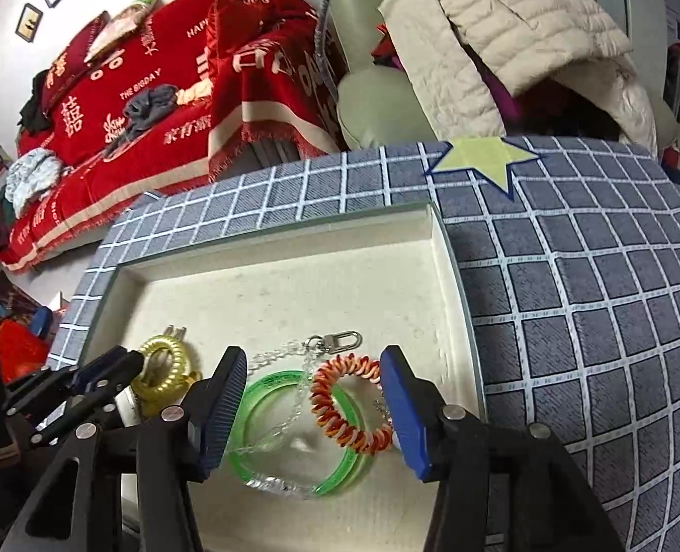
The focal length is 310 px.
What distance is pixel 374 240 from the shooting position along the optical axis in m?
0.22

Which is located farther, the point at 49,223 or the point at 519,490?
the point at 49,223

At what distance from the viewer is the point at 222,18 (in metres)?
0.64

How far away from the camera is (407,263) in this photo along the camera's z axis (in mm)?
211

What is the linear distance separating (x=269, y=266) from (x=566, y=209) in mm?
252

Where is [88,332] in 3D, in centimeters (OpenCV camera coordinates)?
(-22.1, 5.1, 20.5)

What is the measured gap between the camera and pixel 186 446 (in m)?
0.07

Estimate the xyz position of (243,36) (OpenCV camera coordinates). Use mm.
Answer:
(-292, -780, 747)

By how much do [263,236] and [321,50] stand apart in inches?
22.65

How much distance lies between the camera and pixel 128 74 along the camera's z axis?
1.05 metres

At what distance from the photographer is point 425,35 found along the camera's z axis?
42.2cm

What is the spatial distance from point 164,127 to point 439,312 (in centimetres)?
111.8

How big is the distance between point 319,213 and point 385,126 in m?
0.29

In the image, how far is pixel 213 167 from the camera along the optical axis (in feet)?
2.57

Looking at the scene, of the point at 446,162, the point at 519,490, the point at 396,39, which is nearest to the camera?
the point at 519,490

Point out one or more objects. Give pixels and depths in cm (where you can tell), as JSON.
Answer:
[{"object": "green bangle", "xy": [347, 467]}, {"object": "clasp", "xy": [335, 341], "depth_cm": 18.9}, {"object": "grey grid-pattern cloth", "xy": [597, 285]}, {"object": "red-orange coil tie", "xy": [345, 416]}, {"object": "yellow star", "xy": [486, 159], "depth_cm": 25.6}]

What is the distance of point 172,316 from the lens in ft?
0.76

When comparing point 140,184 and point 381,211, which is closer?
point 381,211
